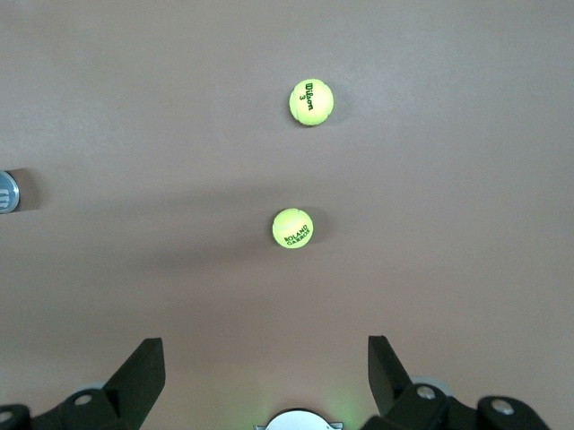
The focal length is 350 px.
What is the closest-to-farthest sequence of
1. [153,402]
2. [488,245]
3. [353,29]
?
[153,402], [353,29], [488,245]

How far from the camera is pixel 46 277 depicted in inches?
26.23

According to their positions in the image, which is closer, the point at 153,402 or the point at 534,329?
the point at 153,402

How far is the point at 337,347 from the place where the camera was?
682mm

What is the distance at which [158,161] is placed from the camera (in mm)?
606

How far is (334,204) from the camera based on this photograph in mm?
615

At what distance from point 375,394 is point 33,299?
770 mm

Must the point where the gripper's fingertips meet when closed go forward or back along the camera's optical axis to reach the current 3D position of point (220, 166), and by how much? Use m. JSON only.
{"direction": "forward", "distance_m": 0.441}

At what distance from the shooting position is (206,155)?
60.1 cm

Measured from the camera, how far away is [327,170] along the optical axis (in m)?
0.601

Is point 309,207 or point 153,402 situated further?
point 309,207

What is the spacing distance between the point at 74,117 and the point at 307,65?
0.406 metres

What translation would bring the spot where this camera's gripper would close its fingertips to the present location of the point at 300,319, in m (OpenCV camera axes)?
(0.033, 0.139, 0.506)

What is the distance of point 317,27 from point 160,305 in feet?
1.878

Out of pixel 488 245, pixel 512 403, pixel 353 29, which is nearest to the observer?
pixel 512 403

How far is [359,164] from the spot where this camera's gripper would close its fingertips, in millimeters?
476

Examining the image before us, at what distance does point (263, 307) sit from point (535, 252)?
1.674 feet

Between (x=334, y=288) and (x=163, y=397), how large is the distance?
1.424 feet

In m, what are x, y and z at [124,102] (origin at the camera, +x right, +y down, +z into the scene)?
(-0.279, -0.193, 0.584)

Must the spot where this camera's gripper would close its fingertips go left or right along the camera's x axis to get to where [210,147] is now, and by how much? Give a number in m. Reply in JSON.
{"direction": "left", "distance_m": 0.125}

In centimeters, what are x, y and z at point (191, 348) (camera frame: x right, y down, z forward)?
(-19.6, 26.6, 69.3)

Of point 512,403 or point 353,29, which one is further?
point 353,29

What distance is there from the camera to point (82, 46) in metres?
0.565

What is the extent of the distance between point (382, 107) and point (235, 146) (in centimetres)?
25.5

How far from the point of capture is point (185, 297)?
66.7 cm

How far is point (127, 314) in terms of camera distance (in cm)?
68.0

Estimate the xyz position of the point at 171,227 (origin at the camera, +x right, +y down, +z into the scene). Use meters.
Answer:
(-0.214, 0.020, 0.633)
